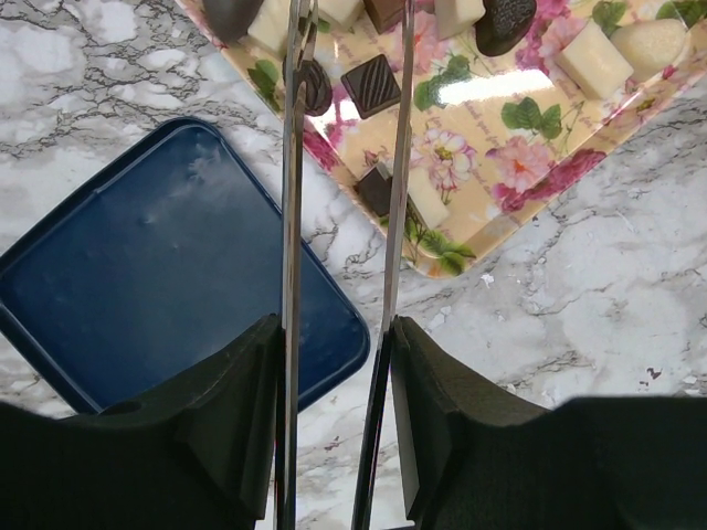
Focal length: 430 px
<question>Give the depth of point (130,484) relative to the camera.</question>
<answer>0.053 meters</answer>
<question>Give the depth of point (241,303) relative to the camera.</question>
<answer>0.275 meters</answer>
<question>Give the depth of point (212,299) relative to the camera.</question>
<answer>0.274 meters</answer>
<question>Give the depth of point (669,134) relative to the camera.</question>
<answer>0.253 meters</answer>
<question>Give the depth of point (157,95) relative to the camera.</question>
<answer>0.249 meters</answer>
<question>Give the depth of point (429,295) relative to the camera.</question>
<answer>0.275 meters</answer>
